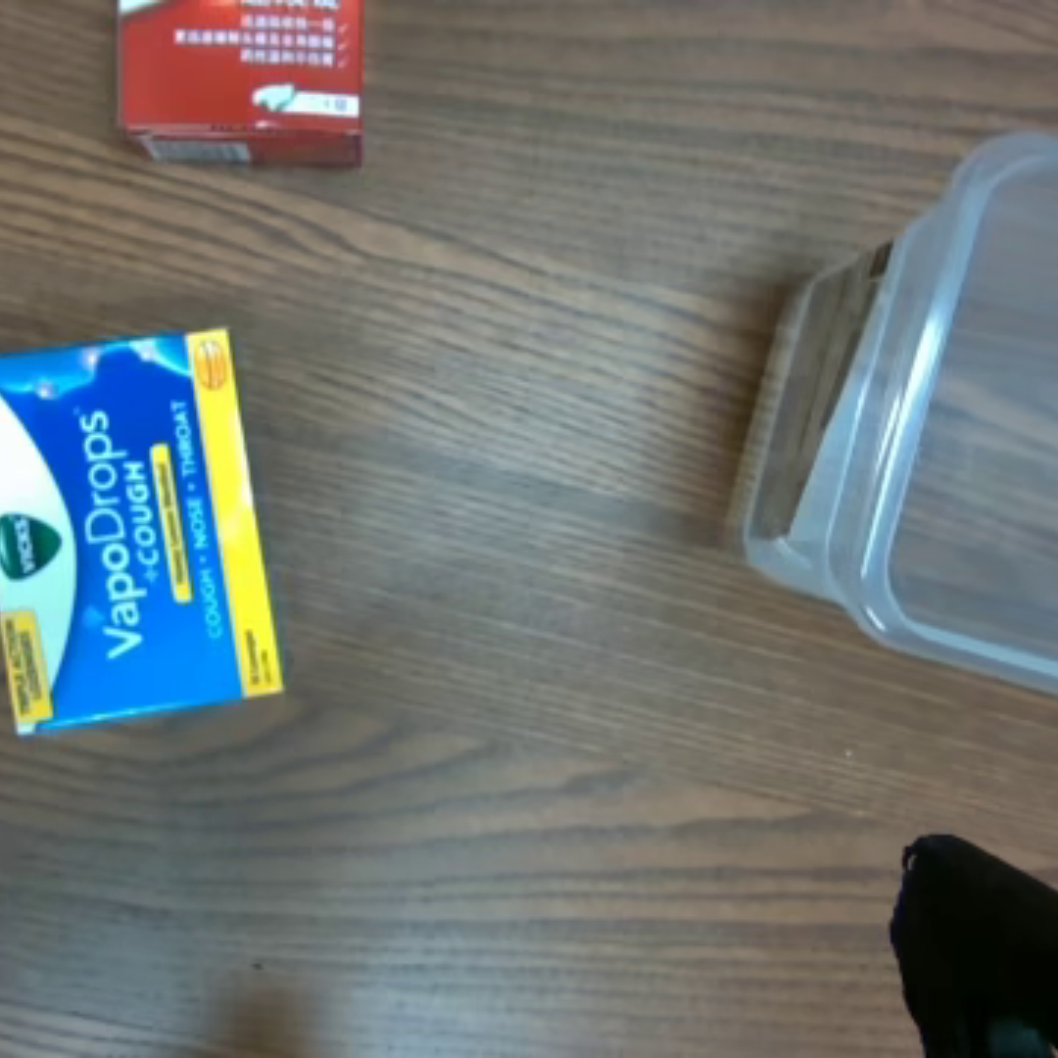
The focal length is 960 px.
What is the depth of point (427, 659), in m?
0.323
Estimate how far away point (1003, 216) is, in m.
0.254
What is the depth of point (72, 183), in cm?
30.3
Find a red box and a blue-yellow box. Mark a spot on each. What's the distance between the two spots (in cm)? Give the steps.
Red box: at (242, 69), depth ≈ 27.6 cm
Blue-yellow box: at (104, 439), depth ≈ 28.0 cm
Offset across the image ≈ 11.5 cm
Depth offset = 28.0 - 27.6 = 0.4 cm
Distance = sqrt(offset across the image^2 + depth offset^2) = sqrt(11.5^2 + 0.4^2) = 11.5 cm
